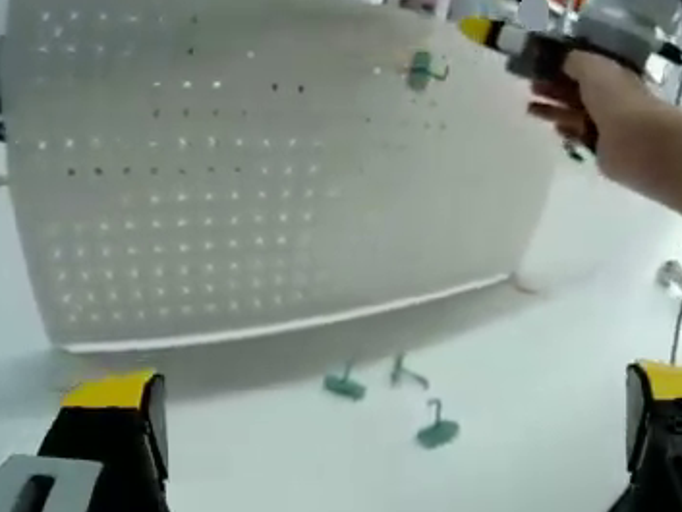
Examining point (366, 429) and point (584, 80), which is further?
point (366, 429)

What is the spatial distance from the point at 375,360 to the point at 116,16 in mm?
431

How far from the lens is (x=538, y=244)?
815 millimetres

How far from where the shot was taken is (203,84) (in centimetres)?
30.5

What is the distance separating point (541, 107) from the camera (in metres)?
0.30

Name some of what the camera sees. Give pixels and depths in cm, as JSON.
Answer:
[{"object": "counter", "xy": [344, 503], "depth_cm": 30.6}, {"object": "board", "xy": [427, 68], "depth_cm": 38.8}]

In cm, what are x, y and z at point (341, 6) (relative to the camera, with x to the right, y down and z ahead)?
(-0.5, -21.8, 31.5)

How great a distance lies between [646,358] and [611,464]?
24.6 cm

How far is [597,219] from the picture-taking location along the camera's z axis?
1.02 metres

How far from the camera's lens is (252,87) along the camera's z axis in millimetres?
325

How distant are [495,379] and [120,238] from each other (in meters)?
0.43

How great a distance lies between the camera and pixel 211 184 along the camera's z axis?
1.171 ft

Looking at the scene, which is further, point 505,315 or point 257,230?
point 505,315

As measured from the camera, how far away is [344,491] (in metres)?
0.32

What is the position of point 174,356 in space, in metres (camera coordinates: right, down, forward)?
(-0.182, 0.115, 0.417)

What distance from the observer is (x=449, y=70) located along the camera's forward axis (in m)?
0.40

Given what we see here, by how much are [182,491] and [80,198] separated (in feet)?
0.85
